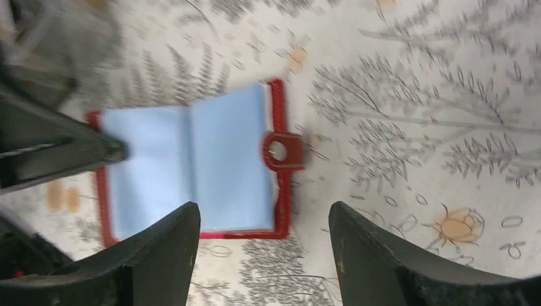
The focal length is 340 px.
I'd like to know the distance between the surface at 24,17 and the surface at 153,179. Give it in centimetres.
23.9 cm.
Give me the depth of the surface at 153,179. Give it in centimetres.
25.5 cm.
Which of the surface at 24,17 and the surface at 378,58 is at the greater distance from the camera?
The surface at 24,17.
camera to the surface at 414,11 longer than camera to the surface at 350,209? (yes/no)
Yes.
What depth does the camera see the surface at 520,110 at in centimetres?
15.7 cm.
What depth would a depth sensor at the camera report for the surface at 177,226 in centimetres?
11.0 cm.
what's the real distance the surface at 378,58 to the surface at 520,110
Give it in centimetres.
7.4 cm.
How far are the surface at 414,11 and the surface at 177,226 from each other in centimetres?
16.6 cm.
